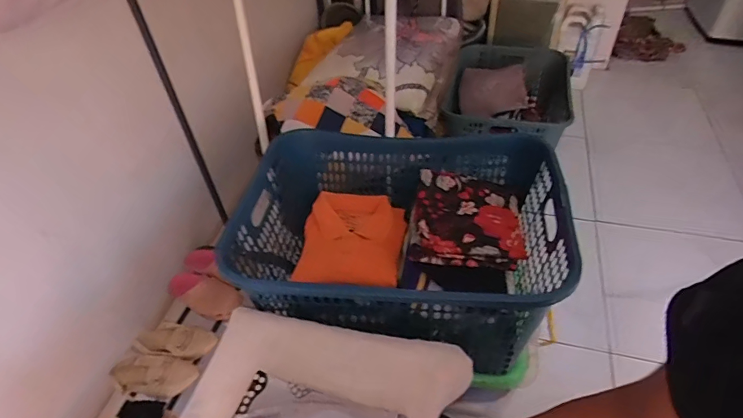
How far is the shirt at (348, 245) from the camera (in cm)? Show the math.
Opposite edges: (304, 239), (404, 239)
Real size parallel to the image plane: about 21.3 cm
Apparent size = 404 - 304 = 100 px
Focal length: about 450 px
Distance = focal length * real size / apparent size = 450 * 21.3 / 100 = 95.8 cm
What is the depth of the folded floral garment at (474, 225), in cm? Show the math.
Opposite edges: (406, 252), (527, 252)
Real size parallel to the image plane: about 23.7 cm
Apparent size = 527 - 406 = 121 px
Distance = focal length * real size / apparent size = 450 * 23.7 / 121 = 88.1 cm
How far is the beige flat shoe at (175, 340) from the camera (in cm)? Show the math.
Opposite edges: (138, 335), (215, 345)
Real size parallel to the image plane: about 19.5 cm
Apparent size = sqrt((215 - 138)^2 + (345 - 335)^2) = 78 px
Distance = focal length * real size / apparent size = 450 * 19.5 / 78 = 112.5 cm
